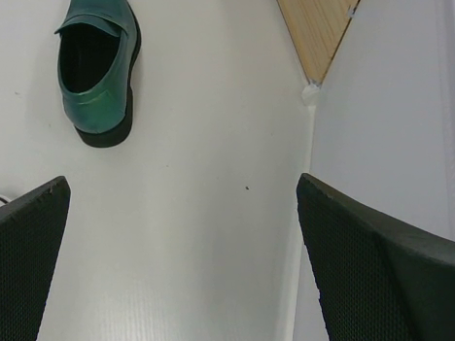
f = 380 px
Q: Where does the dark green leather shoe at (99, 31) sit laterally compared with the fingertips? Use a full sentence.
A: For the fingers to line up with the dark green leather shoe at (99, 31), the hand should shift 0.109 metres to the left.
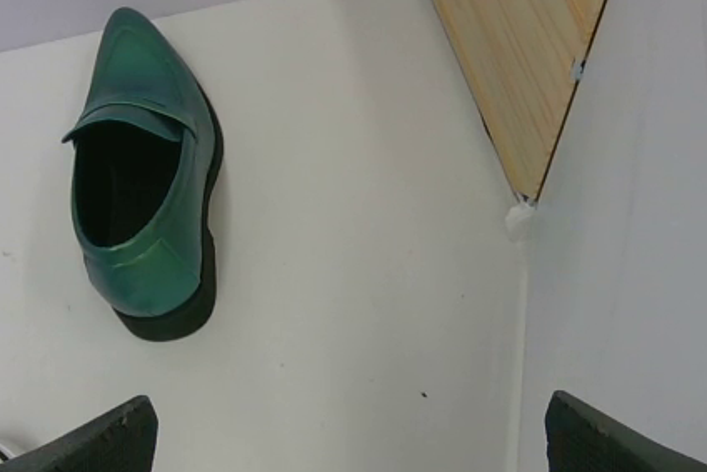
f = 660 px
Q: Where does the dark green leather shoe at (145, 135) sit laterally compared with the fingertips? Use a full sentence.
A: For the fingers to line up with the dark green leather shoe at (145, 135), the hand should shift 0.148 metres to the left.
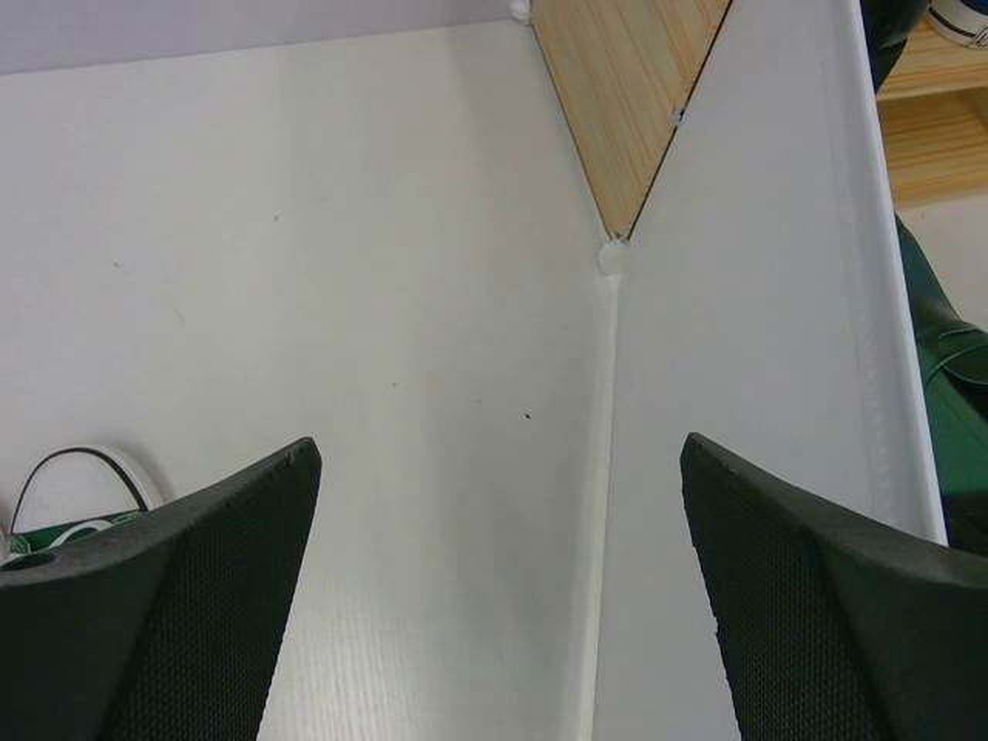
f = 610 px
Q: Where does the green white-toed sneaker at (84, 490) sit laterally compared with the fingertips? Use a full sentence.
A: For the fingers to line up with the green white-toed sneaker at (84, 490), the hand should shift 0.262 metres to the left.
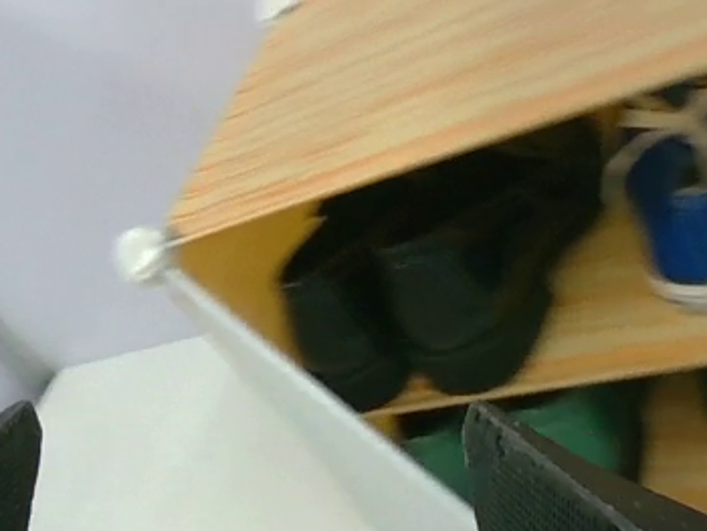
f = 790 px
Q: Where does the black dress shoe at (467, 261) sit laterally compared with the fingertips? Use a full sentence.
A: For the fingers to line up with the black dress shoe at (467, 261), the hand should shift 0.115 metres to the right.
